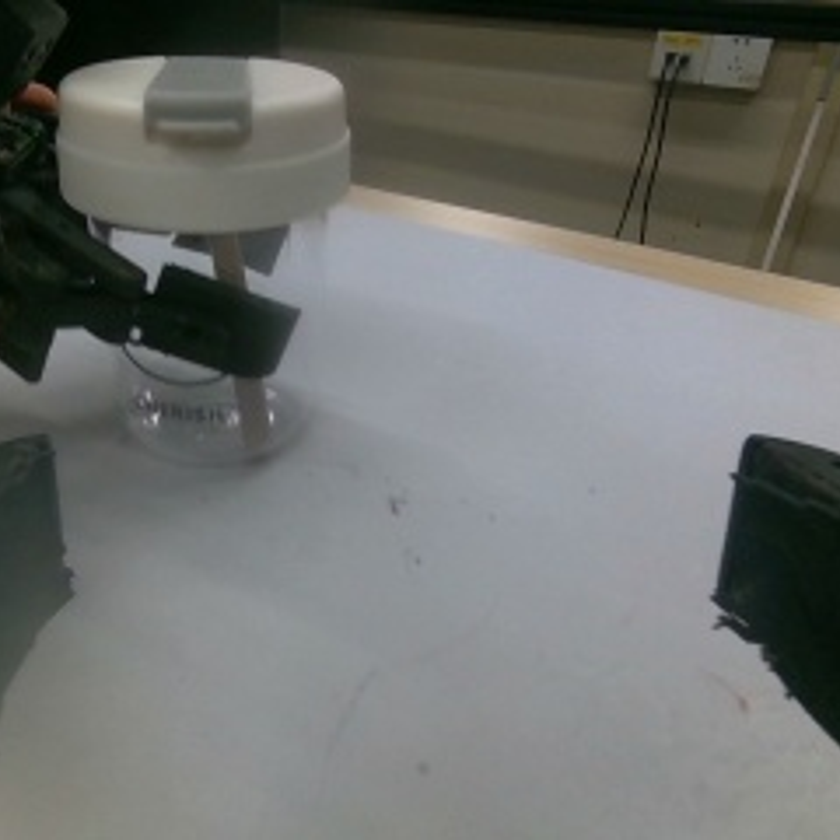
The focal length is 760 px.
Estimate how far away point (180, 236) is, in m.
0.194
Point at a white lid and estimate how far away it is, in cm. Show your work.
Pixel: (201, 148)
Edges: (57, 141), (347, 150)
Apparent size = √((347 - 57)² + (150 - 141)²) = 290 px
True size ≈ 7.4 cm
Distance from the camera = focal length × true size / apparent size = 760 × 7.4 / 290 = 19.4 cm
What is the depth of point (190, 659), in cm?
18.6
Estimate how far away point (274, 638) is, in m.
0.191
